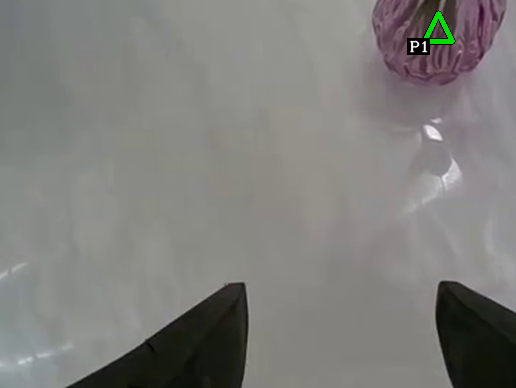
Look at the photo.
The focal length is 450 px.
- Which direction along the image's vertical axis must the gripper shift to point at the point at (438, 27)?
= up
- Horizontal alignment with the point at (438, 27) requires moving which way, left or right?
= right
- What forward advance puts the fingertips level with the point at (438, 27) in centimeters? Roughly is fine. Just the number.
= 13
